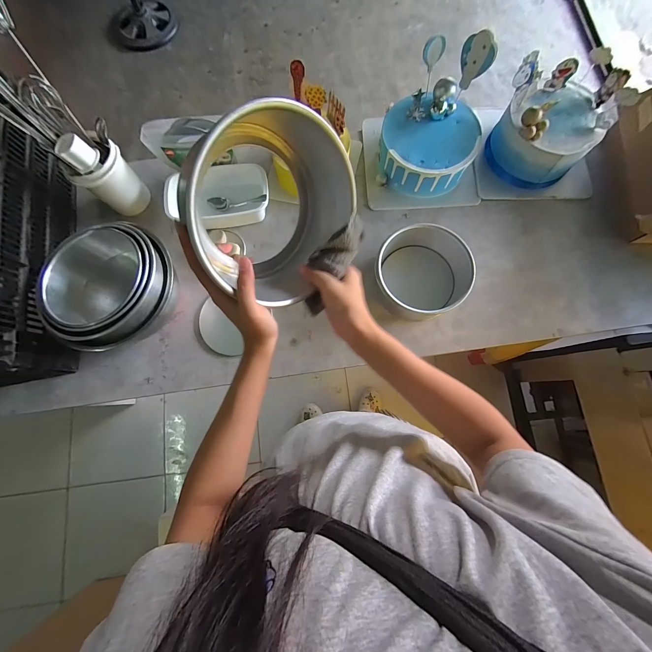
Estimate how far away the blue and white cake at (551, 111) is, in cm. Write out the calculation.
Endpoints: (575, 58), (518, 187)
Actual size ~ 31.0 cm
Size in the image = sqrt((575 - 518)**2 + (187 - 58)**2) = 141 px
Focal length ~ 290 px
Distance = focal length * actual size / size in the image = 290 * 31.0 / 141 = 63.8 cm
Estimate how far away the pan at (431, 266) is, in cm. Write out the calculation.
Endpoints: (374, 272), (475, 272)
Actual size ~ 21.2 cm
Size in the image = 475 - 374 = 101 px
Distance = focal length * actual size / size in the image = 290 * 21.2 / 101 = 60.9 cm
